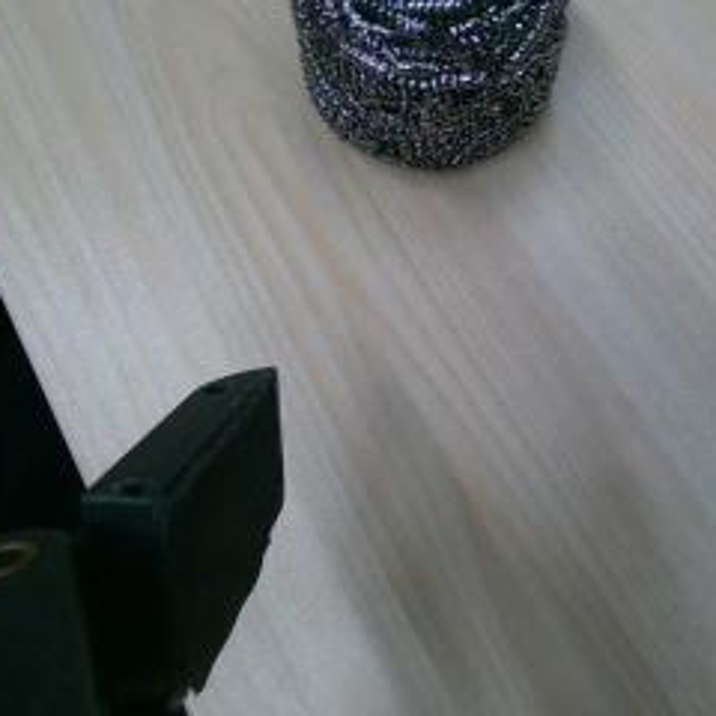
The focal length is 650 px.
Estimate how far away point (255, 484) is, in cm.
8.3
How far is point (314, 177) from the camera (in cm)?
15.2
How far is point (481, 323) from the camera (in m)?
0.142
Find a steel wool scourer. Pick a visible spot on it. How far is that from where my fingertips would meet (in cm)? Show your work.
Where the fingertips would meet: at (500, 395), depth ≈ 11.2 cm
Steel wool scourer: at (434, 76), depth ≈ 11.9 cm
Forward = object depth - fingertip depth = 11.9 - 11.2 = 0.7 cm
Right of the fingertips ≈ -1.2 cm
Down from the fingertips ≈ -5.8 cm
Straight-line distance = sqrt(forward^2 + right^2 + down^2) = sqrt(0.7^2 + (-1.2)^2 + (-5.8)^2) = 6.0 cm
